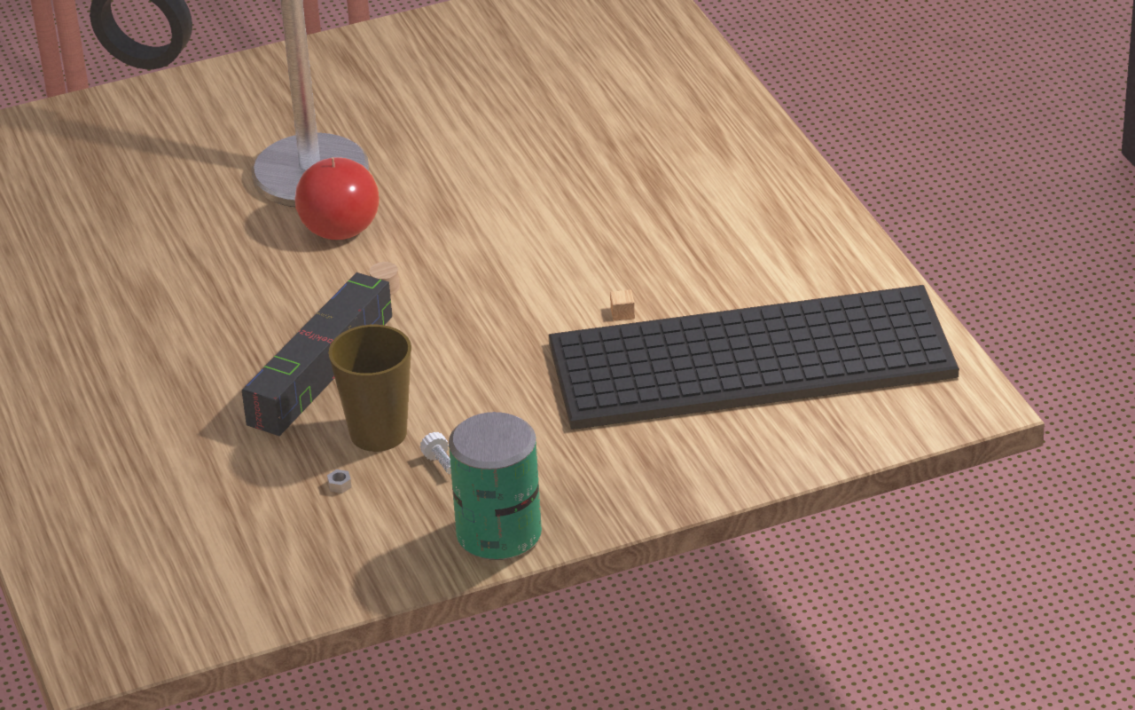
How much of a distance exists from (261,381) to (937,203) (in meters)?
1.627

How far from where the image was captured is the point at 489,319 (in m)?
2.989

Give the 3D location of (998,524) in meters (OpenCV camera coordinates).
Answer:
(0.509, 0.200, 3.755)

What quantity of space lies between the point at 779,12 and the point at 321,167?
172.2 cm

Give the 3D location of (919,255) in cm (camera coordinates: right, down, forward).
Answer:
(46.3, -13.2, 418.3)

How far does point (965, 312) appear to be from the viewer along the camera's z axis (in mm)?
4081

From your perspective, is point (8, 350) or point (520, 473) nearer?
point (520, 473)

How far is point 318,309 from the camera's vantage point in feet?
9.888

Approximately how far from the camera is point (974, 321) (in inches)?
160.05

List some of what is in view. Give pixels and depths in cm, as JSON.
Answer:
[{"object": "block", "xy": [622, 304], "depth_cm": 296.8}, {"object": "can", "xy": [495, 485], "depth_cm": 266.4}]

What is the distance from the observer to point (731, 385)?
2.869 meters

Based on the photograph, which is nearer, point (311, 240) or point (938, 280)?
point (311, 240)

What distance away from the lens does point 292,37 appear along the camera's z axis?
3.078 metres

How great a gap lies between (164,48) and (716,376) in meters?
0.696

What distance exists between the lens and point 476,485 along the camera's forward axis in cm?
266.7

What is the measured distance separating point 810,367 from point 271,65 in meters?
0.780

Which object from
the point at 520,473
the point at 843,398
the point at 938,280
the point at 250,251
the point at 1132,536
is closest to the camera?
the point at 520,473

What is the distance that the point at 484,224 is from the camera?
10.210ft
